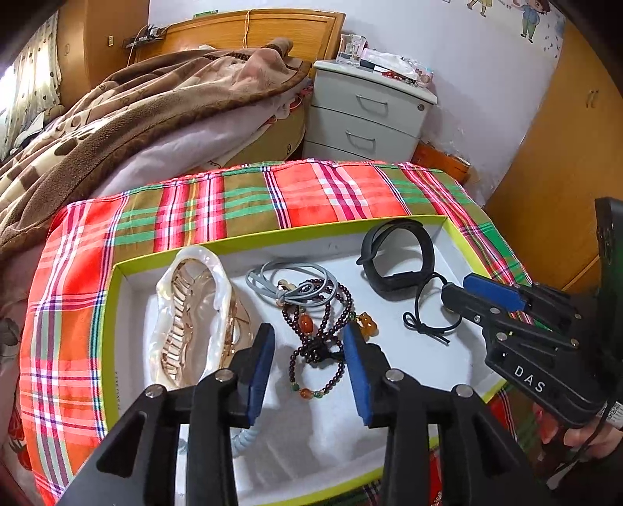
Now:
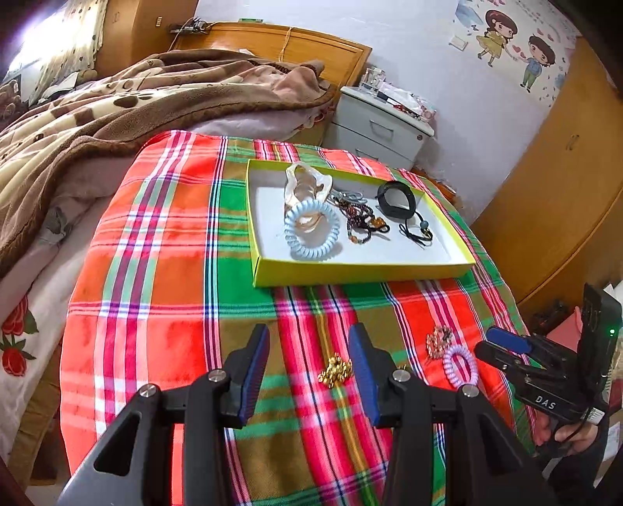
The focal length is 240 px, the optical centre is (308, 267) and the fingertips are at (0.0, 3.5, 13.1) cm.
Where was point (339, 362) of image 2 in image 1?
out of view
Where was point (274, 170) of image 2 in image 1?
[159, 267]
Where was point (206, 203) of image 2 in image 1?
[86, 347]
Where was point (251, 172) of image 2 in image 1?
[128, 278]
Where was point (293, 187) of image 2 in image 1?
[168, 323]
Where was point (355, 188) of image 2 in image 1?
[321, 250]
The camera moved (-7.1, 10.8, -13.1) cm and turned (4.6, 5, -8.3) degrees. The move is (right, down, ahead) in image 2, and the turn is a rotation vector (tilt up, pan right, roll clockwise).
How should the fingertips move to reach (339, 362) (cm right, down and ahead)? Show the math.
Same point in image 1: out of view, so can't triangulate
Depth ≈ 16.5 cm
Right of the camera ≈ 2.3 cm
Down from the camera ≈ 6.9 cm
From the fingertips = (right, down, depth) − fingertips = (2.3, 6.9, 16.5) − (0.0, 3.5, 13.1) = (2.3, 3.4, 3.4) cm
Between the fingers? no
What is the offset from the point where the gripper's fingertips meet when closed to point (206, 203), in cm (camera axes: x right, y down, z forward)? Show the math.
Same point in image 1: (86, 347)
Lens distortion: too large to triangulate
Depth ≈ 22.1 cm
Right of the camera ≈ -10.3 cm
Down from the camera ≈ -6.5 cm
From the fingertips = (right, down, depth) − fingertips = (-10.3, -6.5, 22.1) − (0.0, 3.5, 13.1) = (-10.3, -10.0, 9.0) cm
Between the fingers? no
